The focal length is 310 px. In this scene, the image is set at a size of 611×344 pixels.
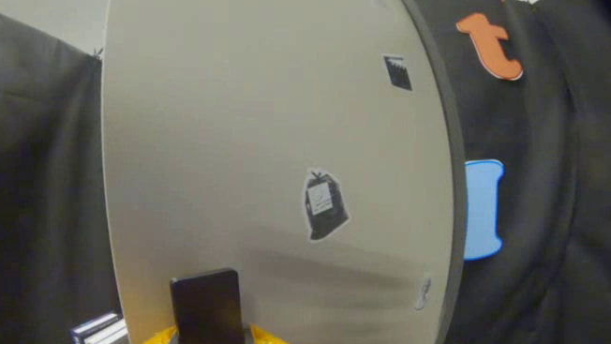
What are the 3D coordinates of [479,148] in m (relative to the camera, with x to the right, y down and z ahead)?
(0.462, -0.083, 0.711)

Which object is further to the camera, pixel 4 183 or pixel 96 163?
pixel 96 163

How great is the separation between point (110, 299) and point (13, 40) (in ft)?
3.403

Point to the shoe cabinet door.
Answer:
[261, 138]

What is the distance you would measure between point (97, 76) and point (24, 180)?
54.8cm

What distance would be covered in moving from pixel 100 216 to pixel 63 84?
0.535m

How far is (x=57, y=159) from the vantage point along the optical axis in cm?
69.7

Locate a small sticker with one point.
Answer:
(323, 204)

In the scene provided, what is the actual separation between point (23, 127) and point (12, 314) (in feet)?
2.016

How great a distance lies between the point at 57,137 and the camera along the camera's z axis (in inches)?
27.80

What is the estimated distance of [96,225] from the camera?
2.601ft

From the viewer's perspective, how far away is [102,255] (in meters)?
0.788

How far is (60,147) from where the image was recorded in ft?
2.338

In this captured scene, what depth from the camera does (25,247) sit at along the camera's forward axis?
536mm

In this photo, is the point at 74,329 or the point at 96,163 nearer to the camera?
the point at 74,329

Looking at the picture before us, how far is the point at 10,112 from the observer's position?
0.536m

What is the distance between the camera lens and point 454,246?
0.983 ft

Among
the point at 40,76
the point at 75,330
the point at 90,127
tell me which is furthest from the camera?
the point at 90,127

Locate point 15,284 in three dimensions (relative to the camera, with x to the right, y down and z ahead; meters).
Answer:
(-0.729, 0.322, 0.472)
